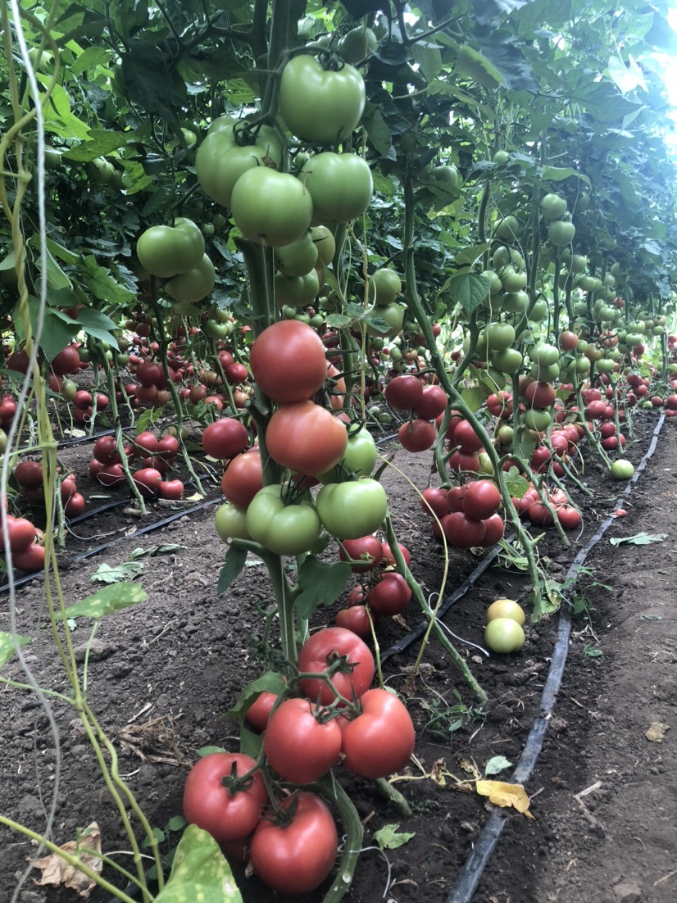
[request] Relative to the camera, is the green leaf near [108, 601] nearer than the green tomato near [320, 100]? Reply YES or NO.
[reply] NO
[request] How far is the surface at [297, 287] from me, looking through this camera? Give it in inches. Roughly is fine.
[reply] 27
[request] Please report the distance between the lens and the yellowed leaf near [70, 871]. Give it in inches. Roughly is fine.
[reply] 27
[request] Distance of the ripening tomato near [295, 846] from the lens? Give it in inches. Roughly is fine.
[reply] 25
[request] Guess how far the surface at [346, 189] is from the lens. Give it in inches. Roughly is fine.
[reply] 22
[request] How far from the camera would you say the surface at [468, 6] is? Give it in inches. Roughly is fine.
[reply] 24
[request] What's the distance to the surface at [492, 726] from the camera position? Give it in inches. Roughly is fine.
[reply] 37
